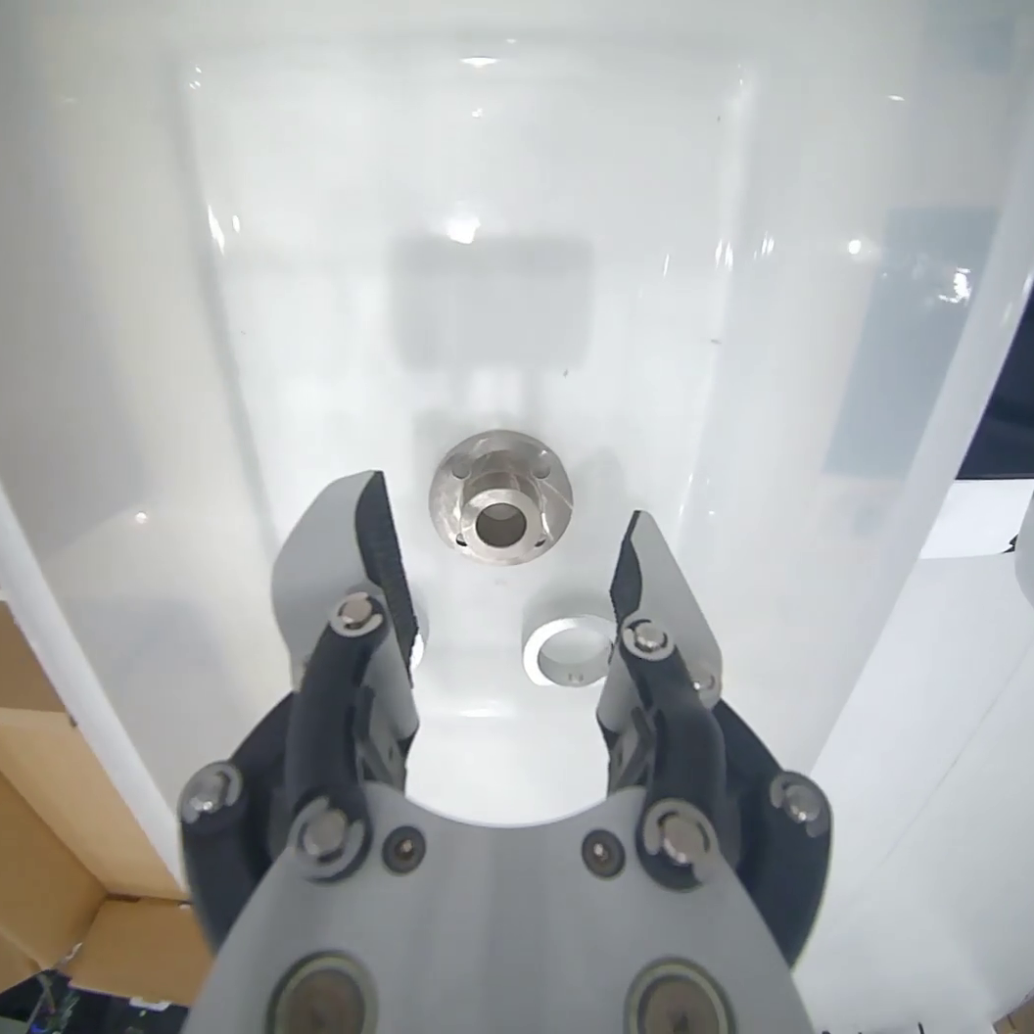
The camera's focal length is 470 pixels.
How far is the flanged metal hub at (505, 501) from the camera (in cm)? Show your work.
Physical size ≈ 5.4 cm
Edge pixels: (449, 451), (554, 544)
Size in pixels = √((554 − 449)² + (544 − 451)²) = 140 px
Distance = focal length × physical size / size in pixels = 470 × 5.4 / 140 = 18.1 cm
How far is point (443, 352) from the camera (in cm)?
16.7
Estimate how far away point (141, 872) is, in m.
0.34
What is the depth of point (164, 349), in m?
0.17
